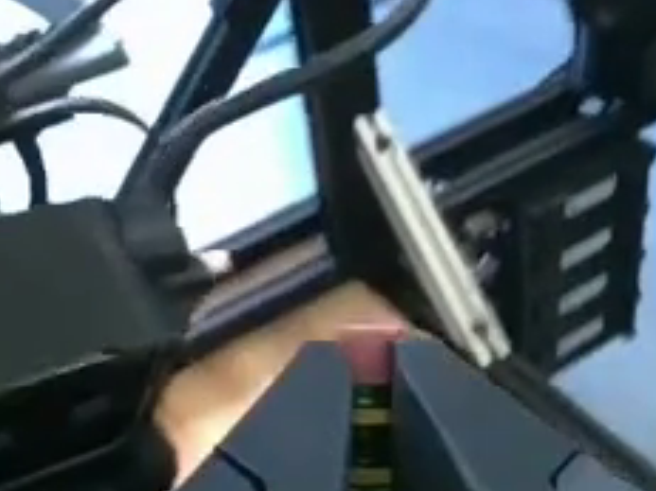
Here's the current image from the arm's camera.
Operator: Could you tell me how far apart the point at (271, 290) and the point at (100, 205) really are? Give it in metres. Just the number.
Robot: 0.388
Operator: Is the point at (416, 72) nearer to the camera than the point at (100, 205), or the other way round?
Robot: point at (100, 205)
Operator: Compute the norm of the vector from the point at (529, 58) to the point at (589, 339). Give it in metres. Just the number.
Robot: 1.708
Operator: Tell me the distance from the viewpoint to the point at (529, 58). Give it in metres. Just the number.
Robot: 2.304
